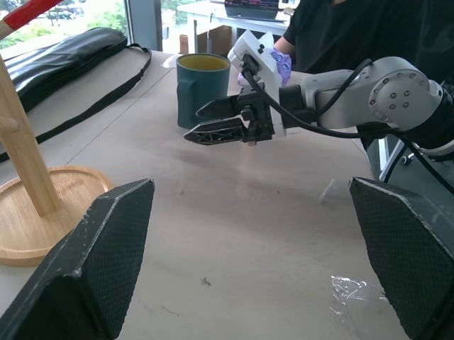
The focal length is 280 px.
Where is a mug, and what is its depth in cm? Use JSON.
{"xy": [202, 74], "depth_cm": 37.7}
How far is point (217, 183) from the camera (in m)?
0.335
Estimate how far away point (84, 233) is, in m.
0.064
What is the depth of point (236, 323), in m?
0.209
